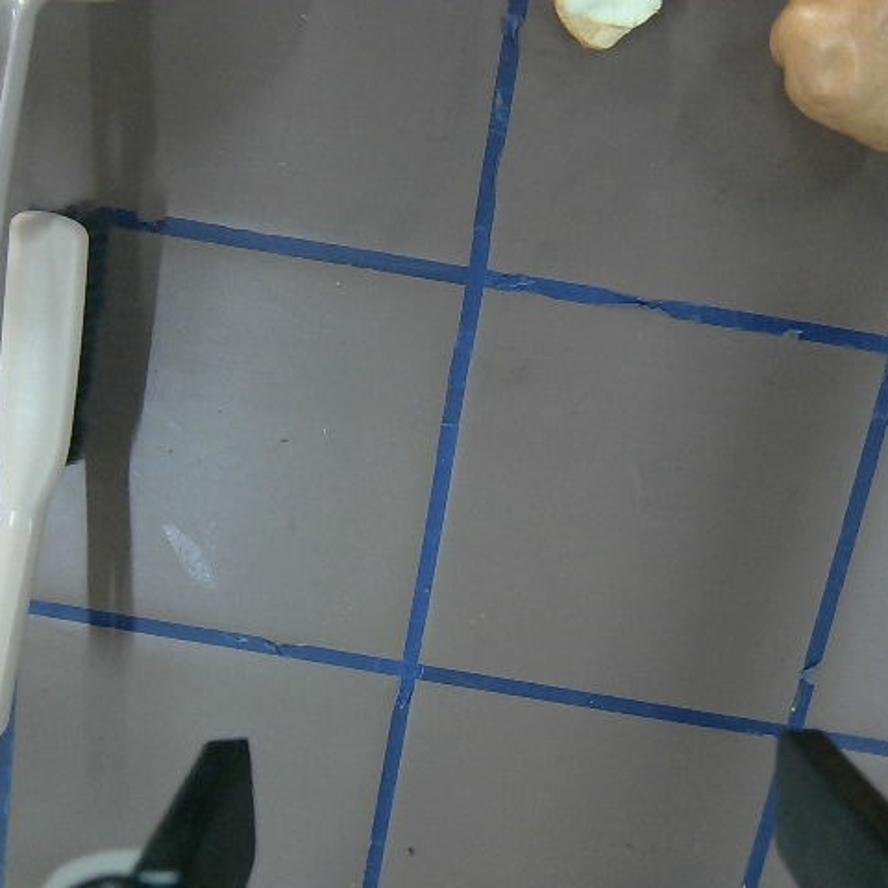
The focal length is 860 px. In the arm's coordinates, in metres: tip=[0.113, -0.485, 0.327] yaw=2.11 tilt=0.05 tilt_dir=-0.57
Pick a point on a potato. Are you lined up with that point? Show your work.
Potato: pixel (866, 63)
Going straight down, the gripper lands at: (494, 465)
Error right in the picture: about 0.176 m
Error up in the picture: about 0.198 m
Picture right, in the arm's axes = (cos(yaw), sin(yaw)) = (cos(2.11), sin(2.11)) = (-0.513, 0.858)
Picture up, in the arm's axes = (-sin(yaw), cos(yaw)) = (-0.858, -0.513)
Move = error right * picture right + error up * picture up = 0.176 * (-0.513, 0.858) + 0.198 * (-0.858, -0.513) = (-0.260, 0.049) m
New position = tip + move = (0.113, -0.485) + (-0.260, 0.049) = (-0.147, -0.436) m
Distance to move = sqrt((-0.260)^2 + 0.049^2) = 0.265 m
Lined up (within 0.02 m)? 0.265 >= 0.02, so no
